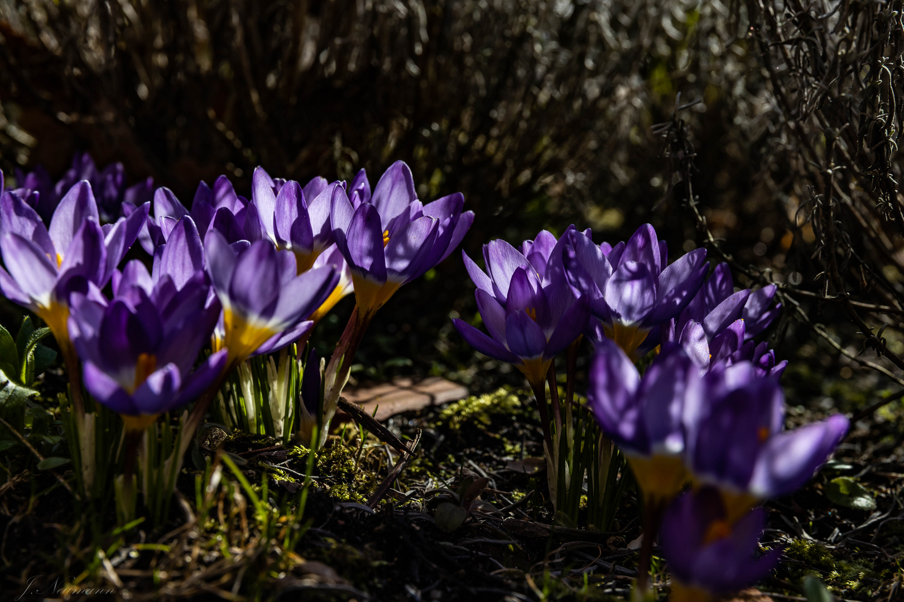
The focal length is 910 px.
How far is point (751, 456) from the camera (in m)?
0.231
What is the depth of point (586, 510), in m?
0.343
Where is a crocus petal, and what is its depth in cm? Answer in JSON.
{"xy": [616, 396], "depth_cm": 25.0}
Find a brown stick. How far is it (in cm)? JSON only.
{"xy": [393, 474], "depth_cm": 33.5}
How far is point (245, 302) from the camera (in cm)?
27.1
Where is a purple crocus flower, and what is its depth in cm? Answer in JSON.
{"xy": [147, 343], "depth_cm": 26.0}
